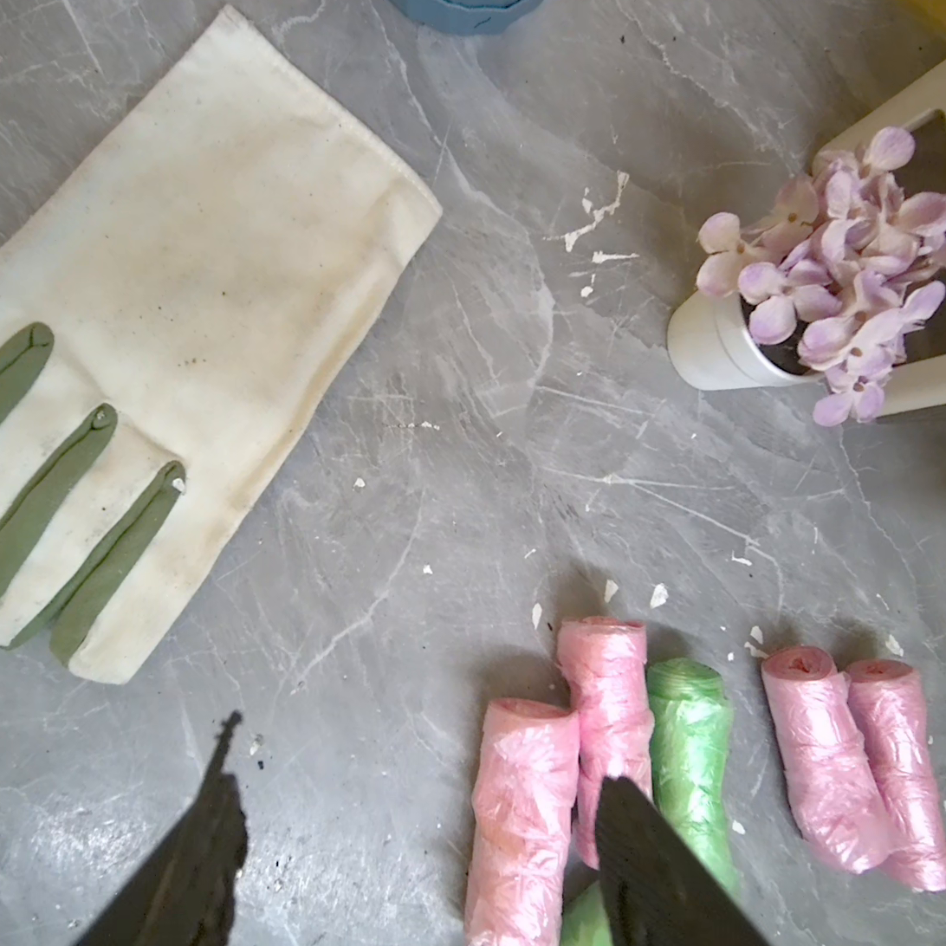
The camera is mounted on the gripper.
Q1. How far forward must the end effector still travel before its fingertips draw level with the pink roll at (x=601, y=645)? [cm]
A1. Roughly 14 cm

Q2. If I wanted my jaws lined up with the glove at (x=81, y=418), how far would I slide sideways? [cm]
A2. 13 cm left

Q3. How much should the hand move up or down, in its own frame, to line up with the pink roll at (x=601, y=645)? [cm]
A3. 9 cm down

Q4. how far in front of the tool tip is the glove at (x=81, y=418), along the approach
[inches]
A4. Roughly 6 in

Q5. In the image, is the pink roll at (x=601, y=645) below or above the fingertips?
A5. Above

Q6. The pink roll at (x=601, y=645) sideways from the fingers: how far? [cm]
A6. 8 cm right

